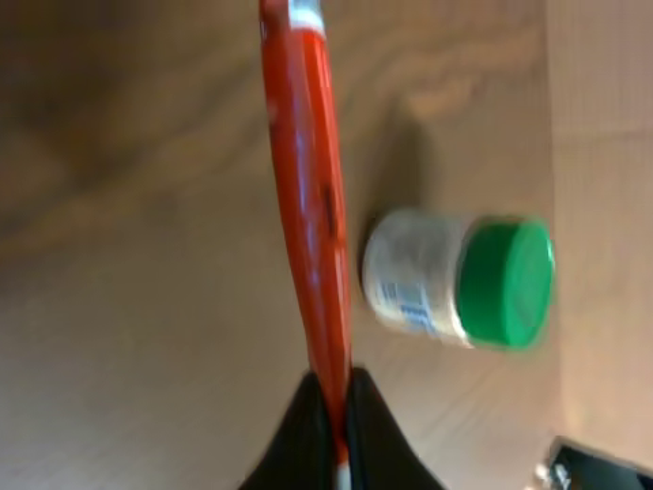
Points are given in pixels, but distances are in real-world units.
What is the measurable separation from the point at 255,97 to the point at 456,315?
0.449 feet

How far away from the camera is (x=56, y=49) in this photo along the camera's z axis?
0.454ft

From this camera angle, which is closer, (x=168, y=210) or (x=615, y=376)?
(x=168, y=210)

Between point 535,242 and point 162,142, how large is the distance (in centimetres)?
17.5

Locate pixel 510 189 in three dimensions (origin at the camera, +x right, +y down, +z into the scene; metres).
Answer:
(0.168, -0.050, 0.400)

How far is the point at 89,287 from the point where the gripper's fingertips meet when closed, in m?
0.101

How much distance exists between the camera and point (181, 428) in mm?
179

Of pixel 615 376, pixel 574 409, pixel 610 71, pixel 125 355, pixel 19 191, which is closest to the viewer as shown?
pixel 19 191

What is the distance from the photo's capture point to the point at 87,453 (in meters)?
0.154

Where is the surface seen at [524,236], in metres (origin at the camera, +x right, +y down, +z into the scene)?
(0.094, -0.004, 0.208)

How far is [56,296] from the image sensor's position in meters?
0.144

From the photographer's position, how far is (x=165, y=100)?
165mm

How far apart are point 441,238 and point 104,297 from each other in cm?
15.2

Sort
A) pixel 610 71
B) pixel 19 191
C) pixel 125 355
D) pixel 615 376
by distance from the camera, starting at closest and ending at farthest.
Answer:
1. pixel 19 191
2. pixel 125 355
3. pixel 610 71
4. pixel 615 376

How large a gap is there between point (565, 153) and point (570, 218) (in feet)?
0.239

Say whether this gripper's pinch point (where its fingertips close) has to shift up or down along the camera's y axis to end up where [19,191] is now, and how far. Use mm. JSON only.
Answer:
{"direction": "up", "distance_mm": 51}

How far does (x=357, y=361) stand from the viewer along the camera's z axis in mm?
257

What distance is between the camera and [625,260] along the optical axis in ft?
1.531

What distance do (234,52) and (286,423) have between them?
0.161 metres

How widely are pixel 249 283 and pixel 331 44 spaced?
12.8 centimetres

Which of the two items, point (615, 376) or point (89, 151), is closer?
point (89, 151)

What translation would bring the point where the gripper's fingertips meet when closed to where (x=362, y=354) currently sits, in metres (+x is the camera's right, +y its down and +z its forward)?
(0.021, 0.030, 0.165)

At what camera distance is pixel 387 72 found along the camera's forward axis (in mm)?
259

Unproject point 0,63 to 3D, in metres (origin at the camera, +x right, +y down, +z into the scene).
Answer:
(-0.096, -0.053, 0.129)

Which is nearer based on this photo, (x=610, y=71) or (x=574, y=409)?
(x=610, y=71)

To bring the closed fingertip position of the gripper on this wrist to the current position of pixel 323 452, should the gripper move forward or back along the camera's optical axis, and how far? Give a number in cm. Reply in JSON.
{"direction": "back", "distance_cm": 3.3}

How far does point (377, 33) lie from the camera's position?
250 millimetres
